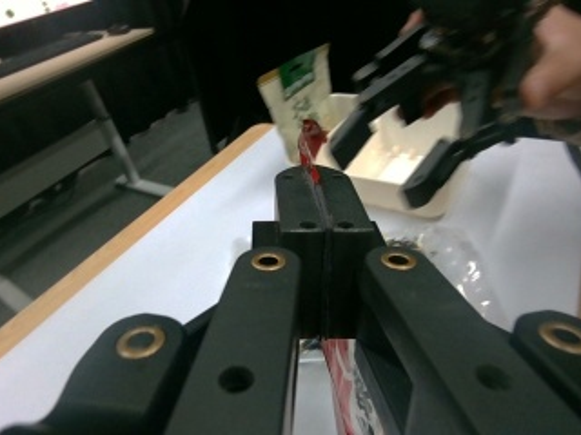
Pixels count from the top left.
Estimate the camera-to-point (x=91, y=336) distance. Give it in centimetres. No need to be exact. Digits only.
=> 43
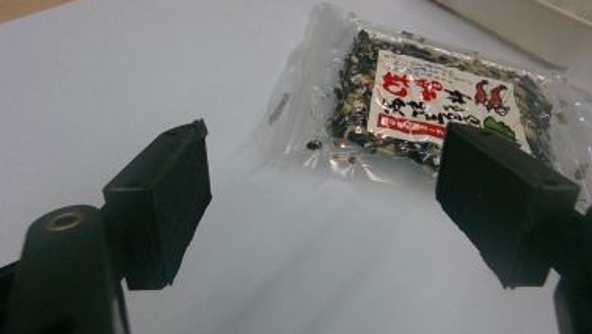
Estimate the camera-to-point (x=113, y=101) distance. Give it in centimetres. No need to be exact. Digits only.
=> 25
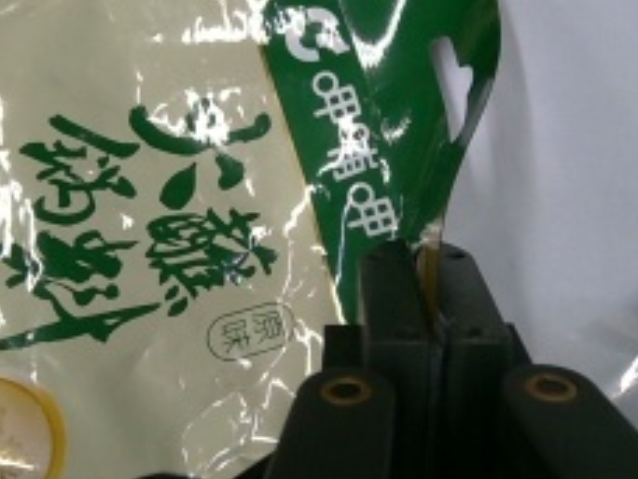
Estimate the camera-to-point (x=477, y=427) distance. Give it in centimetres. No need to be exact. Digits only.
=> 7
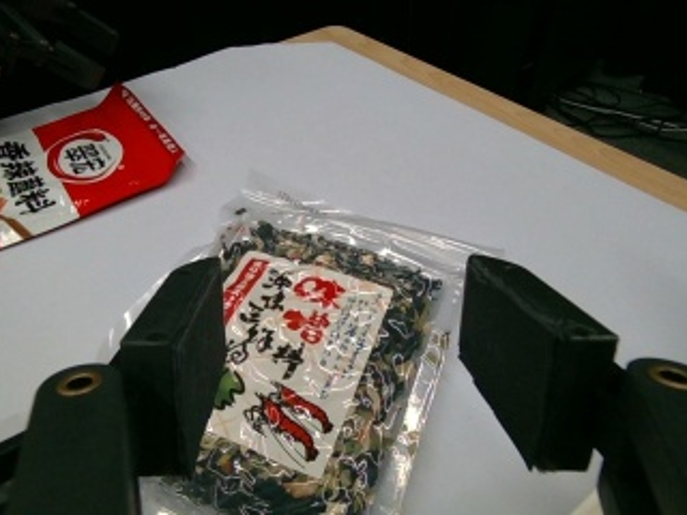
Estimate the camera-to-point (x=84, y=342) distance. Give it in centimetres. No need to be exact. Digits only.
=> 27
